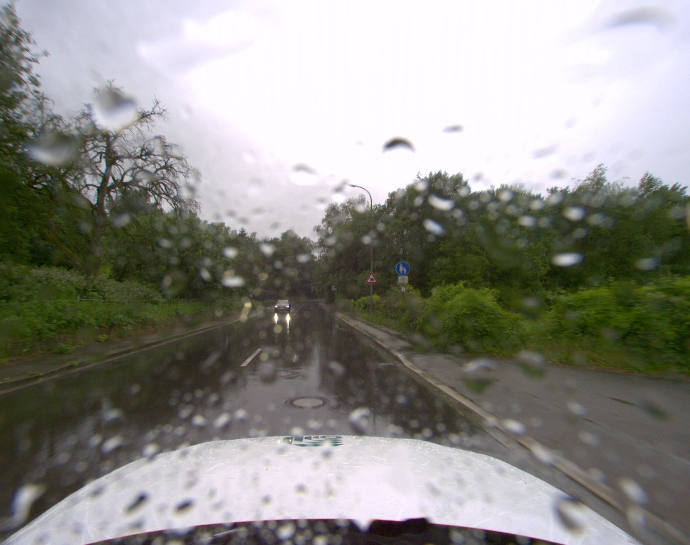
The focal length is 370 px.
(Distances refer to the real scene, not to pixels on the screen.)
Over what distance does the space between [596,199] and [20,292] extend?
41650mm

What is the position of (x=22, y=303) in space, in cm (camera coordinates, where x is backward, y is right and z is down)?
(-931, -909, 85)

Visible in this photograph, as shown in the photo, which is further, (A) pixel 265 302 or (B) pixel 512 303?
(A) pixel 265 302

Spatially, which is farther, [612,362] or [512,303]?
[512,303]

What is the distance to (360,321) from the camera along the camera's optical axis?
22313 mm

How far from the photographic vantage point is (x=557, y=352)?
8573mm

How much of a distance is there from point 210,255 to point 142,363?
1112cm

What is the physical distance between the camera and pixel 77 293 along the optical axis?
14.0 metres

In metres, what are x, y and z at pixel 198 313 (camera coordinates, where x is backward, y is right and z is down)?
(-22.41, -9.43, 2.61)

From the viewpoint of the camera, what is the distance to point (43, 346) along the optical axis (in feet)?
28.4

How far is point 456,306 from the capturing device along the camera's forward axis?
10320 millimetres

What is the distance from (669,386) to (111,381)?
15.0 m

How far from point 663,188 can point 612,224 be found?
7.06 m

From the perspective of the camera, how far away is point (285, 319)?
42760mm

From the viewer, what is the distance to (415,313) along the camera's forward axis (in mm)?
14096

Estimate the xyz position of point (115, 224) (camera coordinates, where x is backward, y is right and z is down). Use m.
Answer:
(-16.66, -11.10, -2.28)

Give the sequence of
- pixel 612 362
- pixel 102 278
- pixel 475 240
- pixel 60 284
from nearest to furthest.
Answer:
pixel 612 362 → pixel 60 284 → pixel 102 278 → pixel 475 240

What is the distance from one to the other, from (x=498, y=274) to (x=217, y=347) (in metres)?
26.1

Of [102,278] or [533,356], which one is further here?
[102,278]

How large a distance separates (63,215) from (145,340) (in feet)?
15.6

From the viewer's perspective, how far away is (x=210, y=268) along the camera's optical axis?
23716mm

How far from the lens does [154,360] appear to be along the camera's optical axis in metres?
15.4

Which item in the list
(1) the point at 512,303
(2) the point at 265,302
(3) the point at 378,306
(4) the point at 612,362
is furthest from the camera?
(2) the point at 265,302
